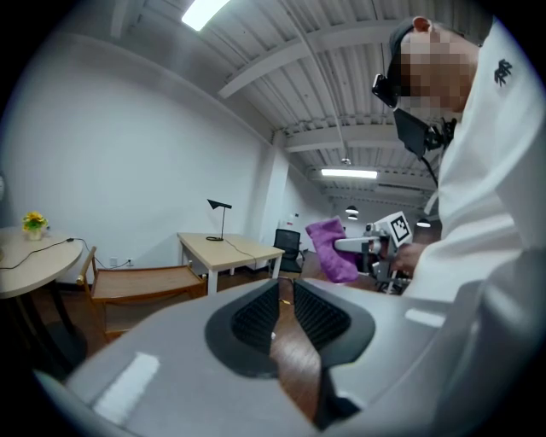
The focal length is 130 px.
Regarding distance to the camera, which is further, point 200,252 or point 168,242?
point 168,242

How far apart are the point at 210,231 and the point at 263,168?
138.8 centimetres

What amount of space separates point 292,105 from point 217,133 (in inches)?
44.93

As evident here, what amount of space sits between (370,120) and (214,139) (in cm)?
223.1

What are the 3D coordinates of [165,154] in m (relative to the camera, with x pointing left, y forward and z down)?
(1.136, 1.035, -0.668)

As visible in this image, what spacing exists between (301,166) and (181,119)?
2.751 metres

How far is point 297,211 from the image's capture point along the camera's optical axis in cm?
334.0

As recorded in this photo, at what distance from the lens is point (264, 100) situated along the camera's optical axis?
1517 mm

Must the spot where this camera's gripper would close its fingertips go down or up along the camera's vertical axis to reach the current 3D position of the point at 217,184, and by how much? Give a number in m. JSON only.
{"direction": "up", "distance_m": 0.487}

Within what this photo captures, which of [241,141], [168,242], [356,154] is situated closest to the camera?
[168,242]

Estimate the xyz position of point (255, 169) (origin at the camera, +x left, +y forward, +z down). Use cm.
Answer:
(31.7, 208.7, -81.4)

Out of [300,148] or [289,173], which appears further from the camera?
[289,173]

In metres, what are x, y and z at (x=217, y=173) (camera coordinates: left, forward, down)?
(0.751, 1.566, -0.578)

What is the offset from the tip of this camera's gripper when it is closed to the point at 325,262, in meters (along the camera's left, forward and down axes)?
(-0.095, 0.133, 0.037)

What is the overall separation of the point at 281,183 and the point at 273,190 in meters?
0.297

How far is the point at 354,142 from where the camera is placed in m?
1.572

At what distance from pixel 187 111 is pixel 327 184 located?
14.009 ft

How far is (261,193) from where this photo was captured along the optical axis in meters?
2.143

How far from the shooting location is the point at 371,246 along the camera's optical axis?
21.4 centimetres

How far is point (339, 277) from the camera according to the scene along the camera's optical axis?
0.745ft

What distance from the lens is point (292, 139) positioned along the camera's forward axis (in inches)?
84.99

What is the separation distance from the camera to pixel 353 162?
2645 millimetres

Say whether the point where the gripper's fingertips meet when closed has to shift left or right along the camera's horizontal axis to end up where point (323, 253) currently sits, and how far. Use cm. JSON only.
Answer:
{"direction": "right", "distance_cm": 9.3}

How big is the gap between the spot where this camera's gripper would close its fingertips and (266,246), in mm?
1459

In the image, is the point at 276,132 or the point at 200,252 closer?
the point at 200,252

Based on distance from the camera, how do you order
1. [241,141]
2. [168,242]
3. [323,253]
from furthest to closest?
[241,141]
[168,242]
[323,253]

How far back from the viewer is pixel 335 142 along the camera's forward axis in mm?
1687
